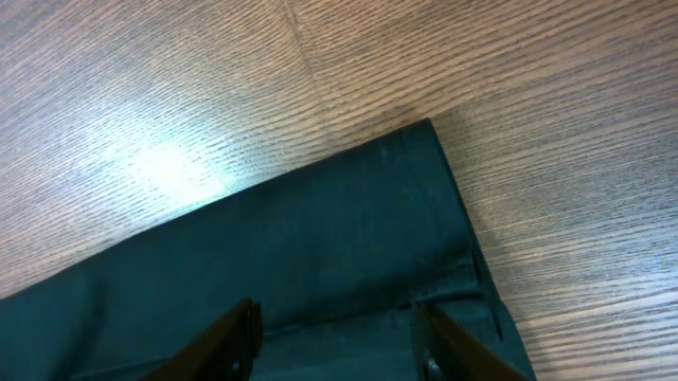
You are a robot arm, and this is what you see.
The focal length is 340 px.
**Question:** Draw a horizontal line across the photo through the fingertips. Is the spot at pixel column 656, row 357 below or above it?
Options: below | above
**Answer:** below

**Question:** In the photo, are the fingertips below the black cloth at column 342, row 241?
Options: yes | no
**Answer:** yes

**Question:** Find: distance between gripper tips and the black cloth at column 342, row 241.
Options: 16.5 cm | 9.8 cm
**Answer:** 9.8 cm

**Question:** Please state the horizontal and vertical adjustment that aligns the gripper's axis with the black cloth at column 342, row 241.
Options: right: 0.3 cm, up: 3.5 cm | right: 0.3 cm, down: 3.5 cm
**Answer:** right: 0.3 cm, down: 3.5 cm

